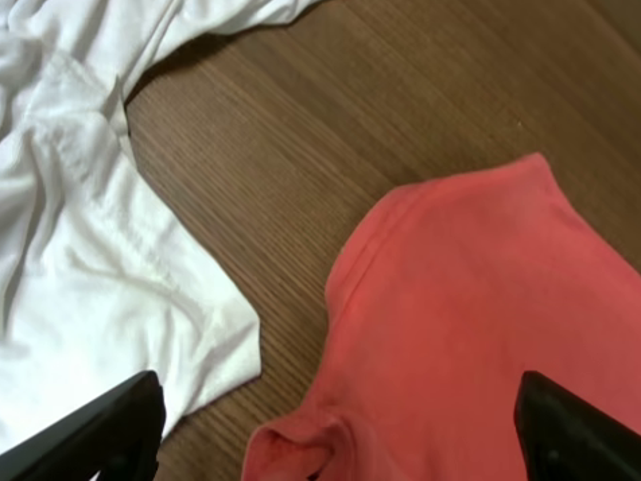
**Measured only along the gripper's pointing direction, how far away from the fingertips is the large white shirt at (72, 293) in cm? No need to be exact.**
5

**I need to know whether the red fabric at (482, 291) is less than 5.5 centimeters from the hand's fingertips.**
no

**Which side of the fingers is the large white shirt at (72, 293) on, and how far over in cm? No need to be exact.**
left 9

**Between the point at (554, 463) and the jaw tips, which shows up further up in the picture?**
the jaw tips

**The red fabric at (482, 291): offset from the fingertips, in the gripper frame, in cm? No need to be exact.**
right 7, down 4, forward 11

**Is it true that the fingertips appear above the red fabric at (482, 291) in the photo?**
no

